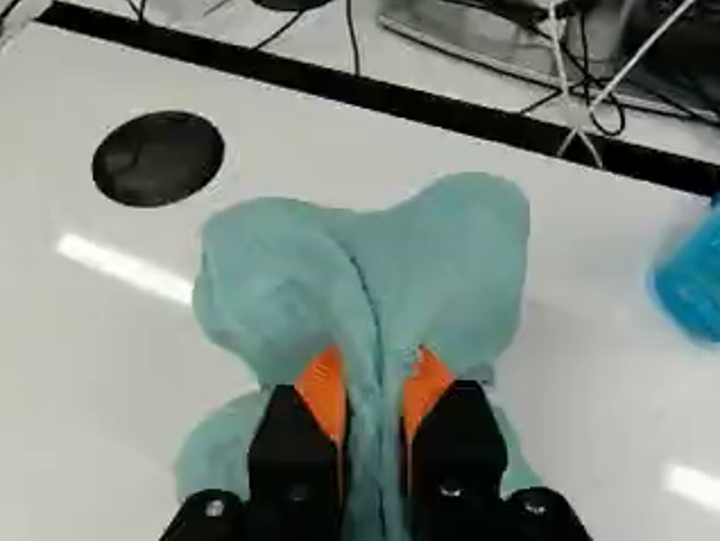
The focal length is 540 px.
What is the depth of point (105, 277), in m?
0.328
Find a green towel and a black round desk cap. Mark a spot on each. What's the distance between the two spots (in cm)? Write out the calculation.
Green towel: pixel (300, 277), depth ≈ 16.9 cm
Black round desk cap: pixel (155, 161), depth ≈ 37.3 cm
Offset in the image plane ≈ 14.9 cm
Depth offset = 37.3 − 16.9 = 20.4 cm
Distance = √(offset in the image plane² + depth offset²) = √(14.9² + 20.4²) = 25.3 cm
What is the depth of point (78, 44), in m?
0.442
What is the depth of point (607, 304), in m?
0.319
